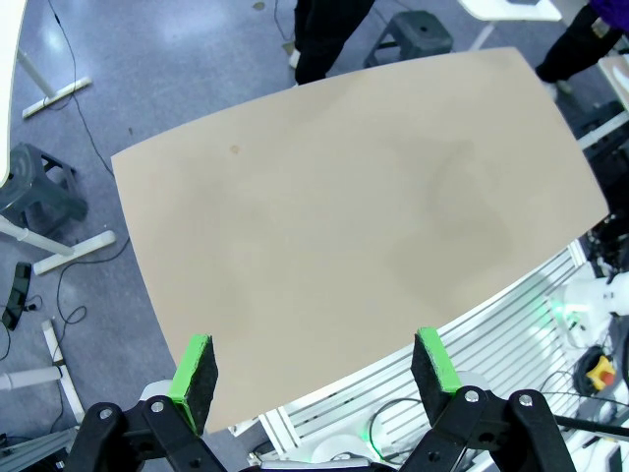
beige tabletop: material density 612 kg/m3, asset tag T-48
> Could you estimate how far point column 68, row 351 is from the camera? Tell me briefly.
Maybe 53 in.
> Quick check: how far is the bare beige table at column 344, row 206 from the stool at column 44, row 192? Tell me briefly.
approx 51 in
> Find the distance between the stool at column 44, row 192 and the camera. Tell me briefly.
Roughly 47 in from the viewpoint.
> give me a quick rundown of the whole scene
A beige tabletop fills the middle of the view, with two black gripper fingers with green pads at the bottom edge. Around it are a grey-blue floor with stools, white table legs and cables, plus people standing near the top. A slatted metal frame and some robot hardware are at the lower right.
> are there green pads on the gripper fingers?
Yes, on both fingers.
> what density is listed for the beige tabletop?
612 kg/m3
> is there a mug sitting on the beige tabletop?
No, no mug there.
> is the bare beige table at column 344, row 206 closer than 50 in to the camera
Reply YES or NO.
YES
